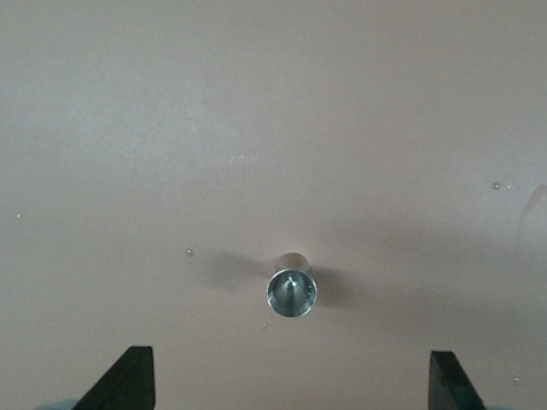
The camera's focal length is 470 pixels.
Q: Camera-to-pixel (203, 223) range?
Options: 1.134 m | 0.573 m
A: 0.573 m
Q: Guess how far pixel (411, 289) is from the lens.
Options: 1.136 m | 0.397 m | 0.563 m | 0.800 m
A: 0.563 m
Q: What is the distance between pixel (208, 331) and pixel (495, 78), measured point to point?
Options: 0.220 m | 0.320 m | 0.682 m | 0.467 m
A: 0.467 m
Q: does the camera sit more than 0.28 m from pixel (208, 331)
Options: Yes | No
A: Yes
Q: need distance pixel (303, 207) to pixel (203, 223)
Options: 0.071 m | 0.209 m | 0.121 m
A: 0.121 m
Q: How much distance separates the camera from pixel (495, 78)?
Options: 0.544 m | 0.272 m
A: 0.544 m
